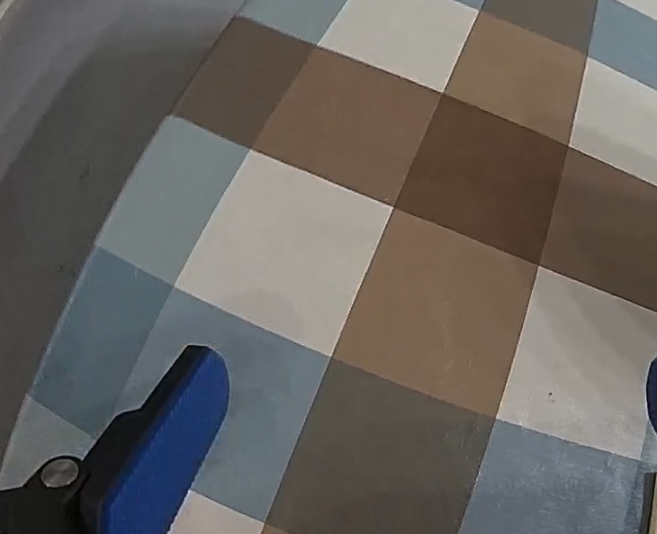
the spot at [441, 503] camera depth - 0.18 metres.
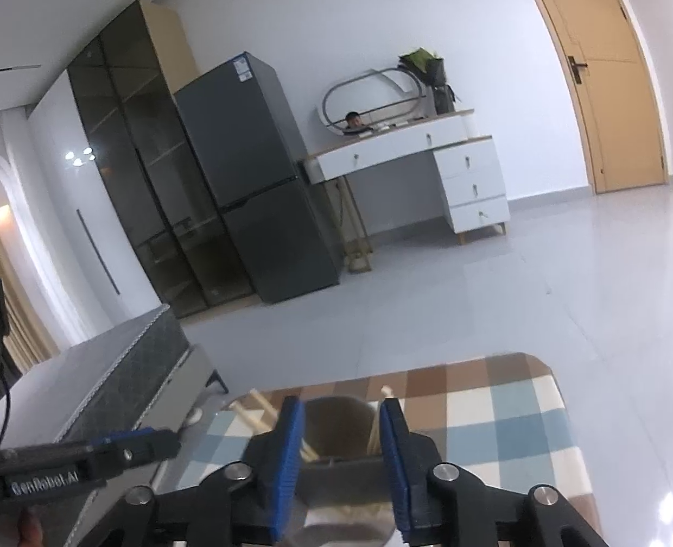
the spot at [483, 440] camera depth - 0.34 metres.
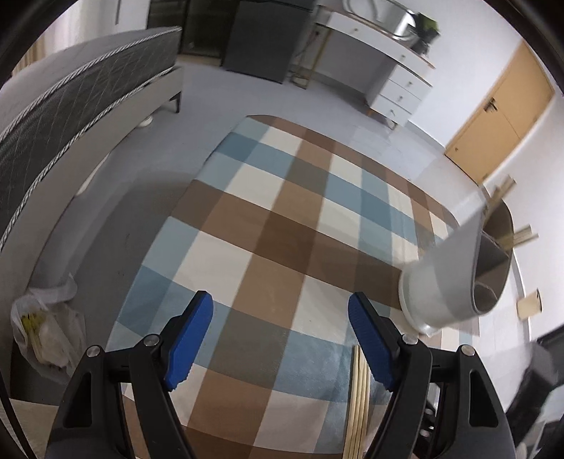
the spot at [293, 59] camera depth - 1.25 metres.
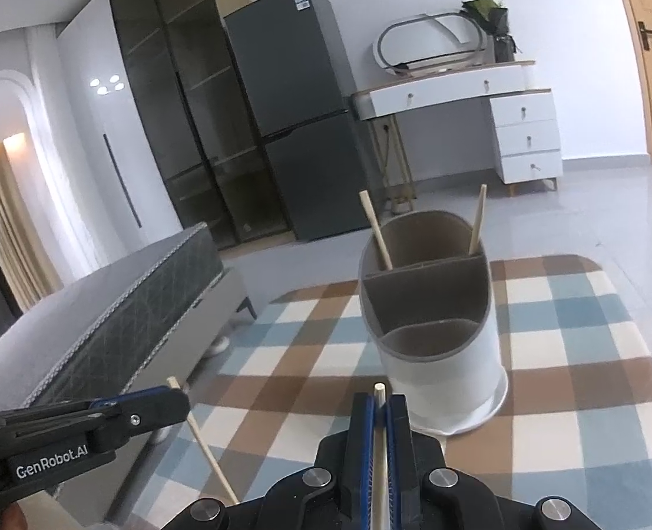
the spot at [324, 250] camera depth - 1.89 metres.
